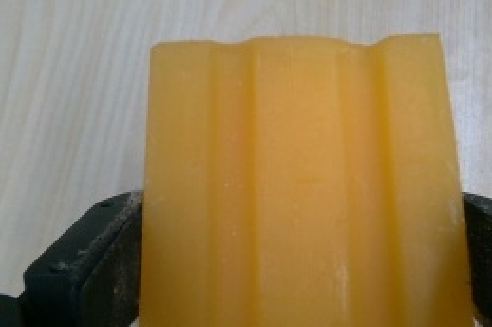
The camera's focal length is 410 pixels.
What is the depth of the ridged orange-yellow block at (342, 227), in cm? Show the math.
Actual span ~ 6.1 cm
Endpoints: (145, 227), (464, 227)
Span in pixels = 464 - 145 = 319 px
Depth = focal length * actual span / span in pixels = 410 * 6.1 / 319 = 7.8 cm
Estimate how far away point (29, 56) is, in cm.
19.9
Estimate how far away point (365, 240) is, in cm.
7.7
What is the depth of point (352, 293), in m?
0.075
